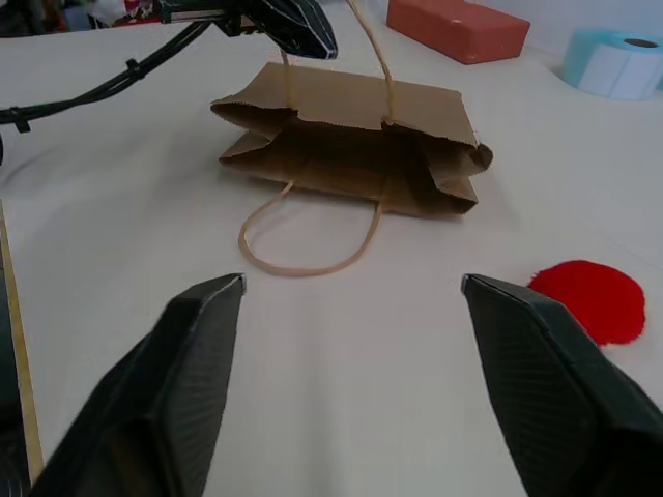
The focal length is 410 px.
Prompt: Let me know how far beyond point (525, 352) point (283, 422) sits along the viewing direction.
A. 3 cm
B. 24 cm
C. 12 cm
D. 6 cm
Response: C.

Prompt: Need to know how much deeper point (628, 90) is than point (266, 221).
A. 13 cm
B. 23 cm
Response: B.

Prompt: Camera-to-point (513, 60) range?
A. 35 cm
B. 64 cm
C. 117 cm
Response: B.

